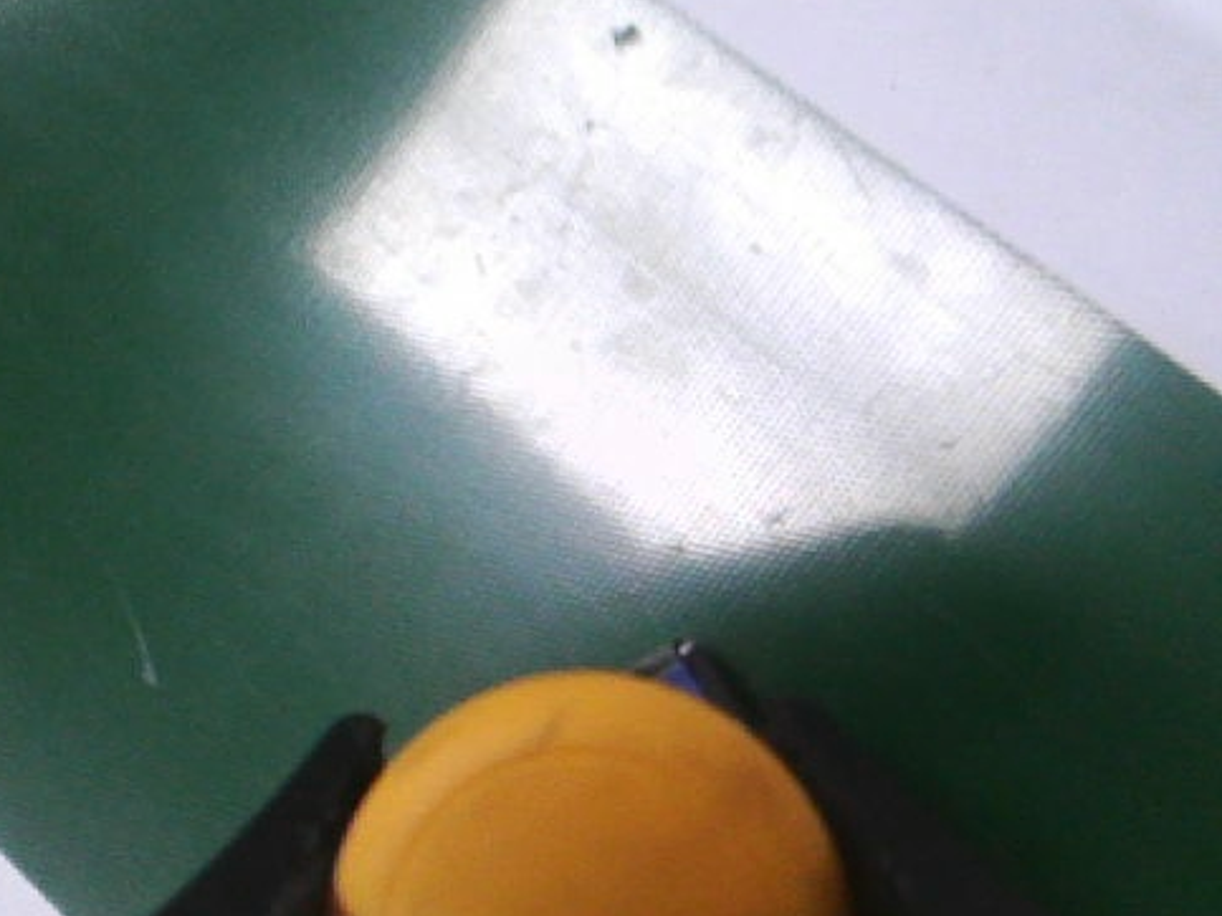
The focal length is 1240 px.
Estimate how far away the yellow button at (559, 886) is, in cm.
8.6
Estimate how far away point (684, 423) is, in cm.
15.9
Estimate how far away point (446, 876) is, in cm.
8.5
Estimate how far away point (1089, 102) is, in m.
0.223
